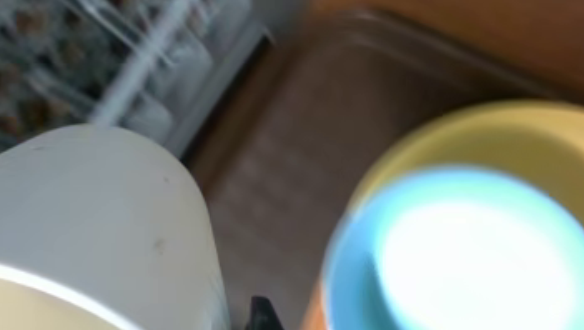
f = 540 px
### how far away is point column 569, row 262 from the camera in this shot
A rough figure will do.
263 millimeters

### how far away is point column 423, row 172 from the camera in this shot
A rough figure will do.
296 millimeters

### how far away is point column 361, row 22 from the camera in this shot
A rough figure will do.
344 millimeters

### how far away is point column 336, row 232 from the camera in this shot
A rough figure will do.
319 millimeters

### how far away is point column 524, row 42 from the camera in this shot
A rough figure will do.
323 millimeters

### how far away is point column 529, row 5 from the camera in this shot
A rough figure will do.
327 millimeters

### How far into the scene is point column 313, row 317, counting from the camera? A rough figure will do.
311 millimeters

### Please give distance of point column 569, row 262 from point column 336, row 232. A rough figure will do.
115 millimeters

